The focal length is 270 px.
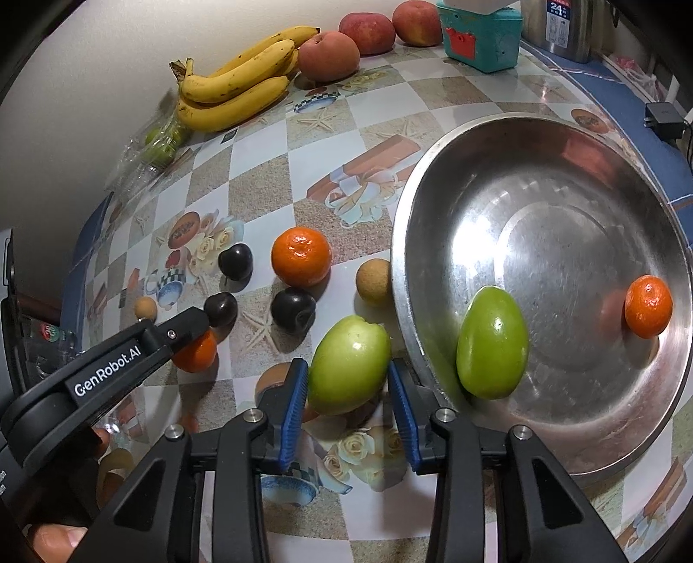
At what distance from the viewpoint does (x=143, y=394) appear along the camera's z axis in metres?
0.202

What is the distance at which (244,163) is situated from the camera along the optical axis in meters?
0.229

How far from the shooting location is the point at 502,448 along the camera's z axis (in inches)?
2.52

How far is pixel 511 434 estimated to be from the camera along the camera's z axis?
0.214 feet

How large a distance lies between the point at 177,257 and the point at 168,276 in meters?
0.022

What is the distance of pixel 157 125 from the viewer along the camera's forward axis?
0.313m

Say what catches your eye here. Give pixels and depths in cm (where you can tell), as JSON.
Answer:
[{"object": "steel bowl", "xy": [433, 182], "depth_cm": 13.8}, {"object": "loose tangerine", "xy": [301, 257], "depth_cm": 14.7}, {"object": "brown longan", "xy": [374, 280], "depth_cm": 13.9}, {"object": "small tangerine", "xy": [648, 305]}]

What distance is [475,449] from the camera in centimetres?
6.0

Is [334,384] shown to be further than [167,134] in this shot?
No

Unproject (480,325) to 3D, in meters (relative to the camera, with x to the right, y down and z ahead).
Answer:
(0.061, 0.012, 0.109)

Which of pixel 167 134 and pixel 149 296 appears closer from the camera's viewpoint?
pixel 149 296

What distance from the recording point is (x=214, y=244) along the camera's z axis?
0.699ft

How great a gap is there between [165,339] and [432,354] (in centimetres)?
13.8

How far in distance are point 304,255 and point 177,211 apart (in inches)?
8.28

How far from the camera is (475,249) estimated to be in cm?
14.7

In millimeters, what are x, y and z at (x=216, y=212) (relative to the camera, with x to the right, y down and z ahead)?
(-123, -82, 224)

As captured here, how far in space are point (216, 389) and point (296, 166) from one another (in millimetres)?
192

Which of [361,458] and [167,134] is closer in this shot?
[361,458]
